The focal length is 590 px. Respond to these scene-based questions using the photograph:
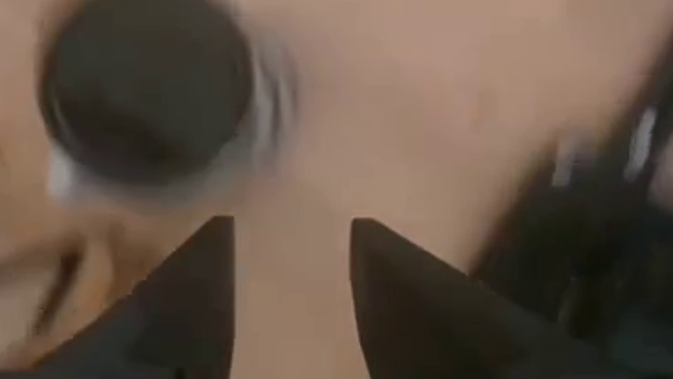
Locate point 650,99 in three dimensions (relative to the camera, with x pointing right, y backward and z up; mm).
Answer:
(143, -294, 42)

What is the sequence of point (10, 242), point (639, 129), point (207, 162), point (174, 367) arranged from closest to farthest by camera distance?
1. point (174, 367)
2. point (207, 162)
3. point (639, 129)
4. point (10, 242)

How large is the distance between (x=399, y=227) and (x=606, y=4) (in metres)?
0.147

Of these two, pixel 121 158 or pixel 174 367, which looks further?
pixel 121 158

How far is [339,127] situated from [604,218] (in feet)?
0.428

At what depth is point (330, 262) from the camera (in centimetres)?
33.4

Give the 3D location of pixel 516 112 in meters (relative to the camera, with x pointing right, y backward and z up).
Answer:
(0.088, -0.308, 0.039)

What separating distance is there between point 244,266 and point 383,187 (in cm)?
9.1

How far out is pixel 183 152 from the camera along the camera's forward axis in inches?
9.11

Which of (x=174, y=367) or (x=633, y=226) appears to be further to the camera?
(x=633, y=226)

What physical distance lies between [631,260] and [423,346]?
0.122 m

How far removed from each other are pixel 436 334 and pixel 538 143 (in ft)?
0.842

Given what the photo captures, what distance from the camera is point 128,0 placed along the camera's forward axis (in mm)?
226

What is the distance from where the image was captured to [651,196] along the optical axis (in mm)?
297

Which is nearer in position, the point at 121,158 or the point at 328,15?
the point at 121,158

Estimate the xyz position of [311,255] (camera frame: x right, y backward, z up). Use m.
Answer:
(-0.015, -0.335, -0.036)

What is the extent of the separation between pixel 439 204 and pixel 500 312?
0.821ft

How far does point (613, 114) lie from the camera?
11.93 inches

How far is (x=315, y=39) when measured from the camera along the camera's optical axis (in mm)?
314

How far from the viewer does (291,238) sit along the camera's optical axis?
33.4 centimetres

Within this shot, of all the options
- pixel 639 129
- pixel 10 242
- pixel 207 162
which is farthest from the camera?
pixel 10 242

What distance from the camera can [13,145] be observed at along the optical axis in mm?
348

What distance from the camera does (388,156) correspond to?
0.320 m
